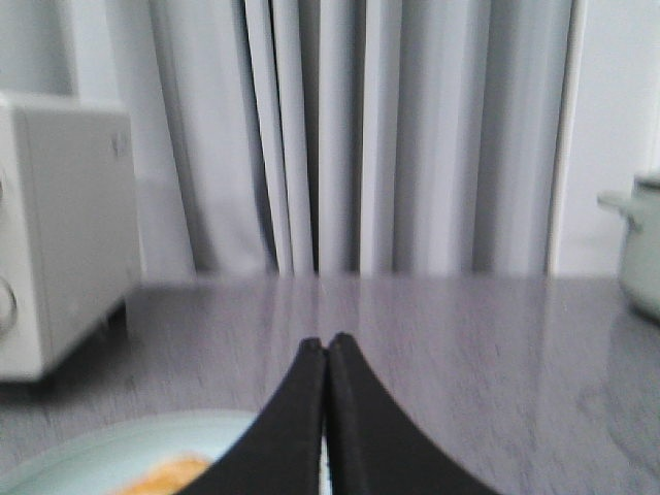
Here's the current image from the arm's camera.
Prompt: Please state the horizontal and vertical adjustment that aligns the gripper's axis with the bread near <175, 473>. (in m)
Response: The gripper should go 0.081 m left and 0.136 m down.

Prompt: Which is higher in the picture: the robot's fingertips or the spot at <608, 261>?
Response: In the picture, the spot at <608, 261> appears higher than the robot's fingertips.

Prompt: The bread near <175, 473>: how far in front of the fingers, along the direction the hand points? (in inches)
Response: Estimated 4.1 in.

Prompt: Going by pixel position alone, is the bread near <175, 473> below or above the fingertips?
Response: In the image, the bread near <175, 473> is below the fingertips.

